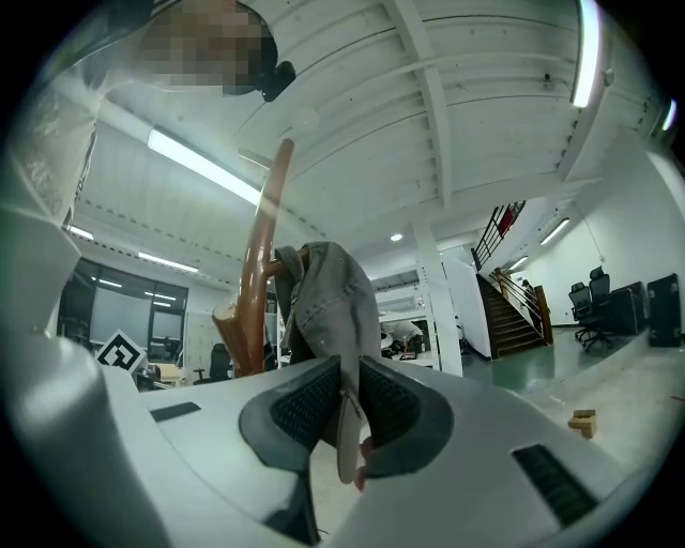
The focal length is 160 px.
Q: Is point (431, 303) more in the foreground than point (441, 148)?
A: No
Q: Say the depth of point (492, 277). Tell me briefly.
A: Estimated at 4.52m.
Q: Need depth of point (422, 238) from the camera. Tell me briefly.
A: The depth is 1.93m.
